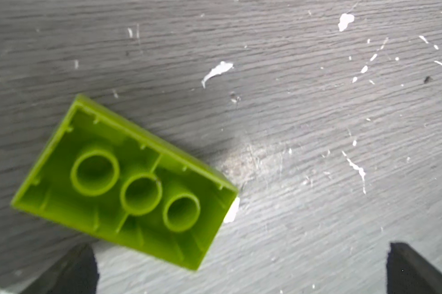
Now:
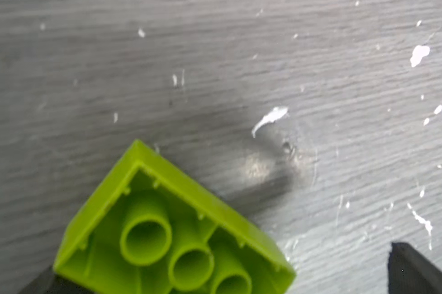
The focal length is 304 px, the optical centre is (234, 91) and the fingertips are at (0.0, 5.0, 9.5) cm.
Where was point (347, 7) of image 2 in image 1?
out of view
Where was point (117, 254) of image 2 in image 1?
[70, 188]
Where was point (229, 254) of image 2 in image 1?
[176, 181]
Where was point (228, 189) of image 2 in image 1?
[182, 133]
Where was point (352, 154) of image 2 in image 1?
[291, 106]
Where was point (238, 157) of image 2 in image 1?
[190, 104]
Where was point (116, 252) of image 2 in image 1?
[69, 185]
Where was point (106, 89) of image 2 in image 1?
[67, 38]
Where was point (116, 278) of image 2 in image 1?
[73, 210]
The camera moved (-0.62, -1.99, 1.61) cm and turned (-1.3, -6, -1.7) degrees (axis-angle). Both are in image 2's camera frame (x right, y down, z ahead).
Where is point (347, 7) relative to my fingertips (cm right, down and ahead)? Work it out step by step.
Match in image 1: out of view, so can't triangulate
Depth ~ 11.4 cm
Right of the camera ~ 4.2 cm
Down from the camera ~ -2.9 cm
Offset = (right, down, depth) - fingertips = (4.2, -2.9, 11.4) - (0.0, 5.0, 9.5) = (4.2, -7.9, 1.9) cm
Between the fingers? no
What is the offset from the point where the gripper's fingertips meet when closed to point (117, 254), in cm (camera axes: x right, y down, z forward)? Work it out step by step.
Match in image 1: (70, 188)
Lens distortion: small
With the camera's turn undone = (70, 188) rotated by (1.3, 6, 1.7) degrees = (107, 172)
Parallax in y = 172 - 254 = -82 px
Pixels from centre = 172 - 91 = 81 px
Depth = (focal length * move down - pixels from centre * move ahead) / parallax = (304 * (-1.99) - 81 * 1.61) / (-82) = (-604.96 - 130.41) / (-82) = -735.37 / (-82) = 9.0 cm
Right of the camera ~ -3.5 cm
Down from the camera ~ 4.5 cm
Offset = (right, down, depth) - fingertips = (-3.5, 4.5, 9.0) - (0.0, 5.0, 9.5) = (-3.5, -0.5, -0.5) cm
Between the fingers? maybe
